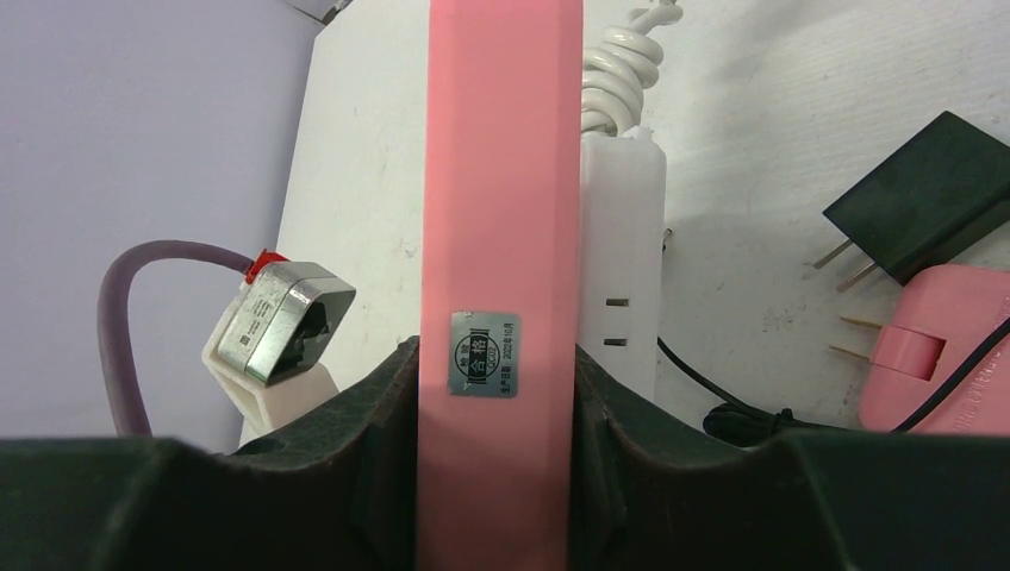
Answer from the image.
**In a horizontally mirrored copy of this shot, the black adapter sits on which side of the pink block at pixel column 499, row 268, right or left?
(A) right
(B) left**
B

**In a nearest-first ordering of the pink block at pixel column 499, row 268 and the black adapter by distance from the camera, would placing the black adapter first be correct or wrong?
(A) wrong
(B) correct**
A

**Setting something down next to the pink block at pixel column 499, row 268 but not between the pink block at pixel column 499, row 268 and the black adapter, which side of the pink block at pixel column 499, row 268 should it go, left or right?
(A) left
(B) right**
A

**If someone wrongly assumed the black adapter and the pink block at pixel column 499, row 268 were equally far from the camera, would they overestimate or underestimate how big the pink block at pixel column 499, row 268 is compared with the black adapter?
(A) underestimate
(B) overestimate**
B

